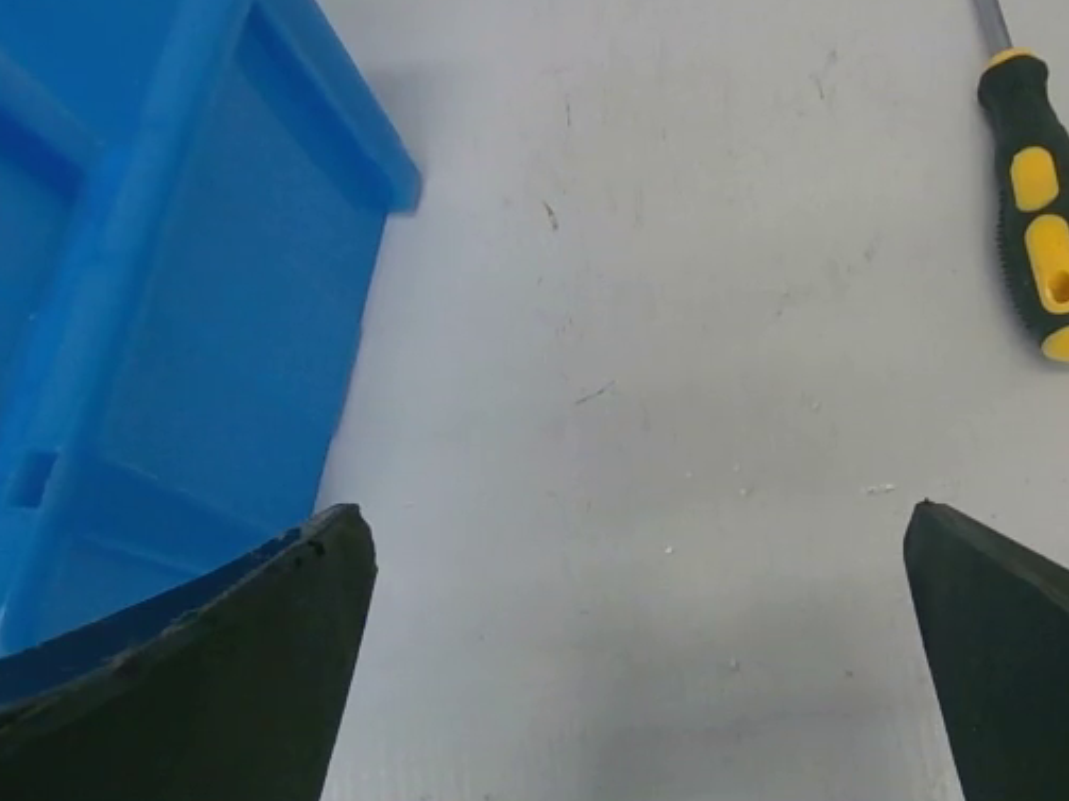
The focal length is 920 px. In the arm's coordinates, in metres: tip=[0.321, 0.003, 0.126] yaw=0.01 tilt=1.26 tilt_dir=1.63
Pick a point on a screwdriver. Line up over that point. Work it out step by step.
Screwdriver: at (1057, 239)
Spot straight below the gripper: (714, 629)
Error right in the picture: about 0.097 m
Error up in the picture: about 0.095 m
Picture right, in the arm's axes = (cos(yaw), sin(yaw)) = (cos(0.01), sin(0.01)) = (1.000, 0.010)
Picture up, in the arm's axes = (-sin(yaw), cos(yaw)) = (-0.010, 1.000)
Move = error right * picture right + error up * picture up = 0.097 * (1.000, 0.010) + 0.095 * (-0.010, 1.000) = (0.096, 0.096) m
New position = tip + move = (0.321, 0.003) + (0.096, 0.096) = (0.417, 0.099) m
Length of the move = sqrt(0.096^2 + 0.096^2) = 0.136 m
Already lined up (within 0.02 m)? 0.136 >= 0.02, so no
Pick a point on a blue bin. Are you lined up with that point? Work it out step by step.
Blue bin: at (81, 173)
Spot straight below the gripper: (714, 629)
Error right in the picture: about -0.230 m
Error up in the picture: about 0.171 m
Picture right, in the arm's axes = (cos(yaw), sin(yaw)) = (cos(0.01), sin(0.01)) = (1.000, 0.010)
Picture up, in the arm's axes = (-sin(yaw), cos(yaw)) = (-0.010, 1.000)
Move = error right * picture right + error up * picture up = -0.230 * (1.000, 0.010) + 0.171 * (-0.010, 1.000) = (-0.232, 0.169) m
New position = tip + move = (0.321, 0.003) + (-0.232, 0.169) = (0.089, 0.172) m
Length of the move = sqrt((-0.232)^2 + 0.169^2) = 0.287 m
Lined up (within 0.02 m)? 0.287 >= 0.02, so no
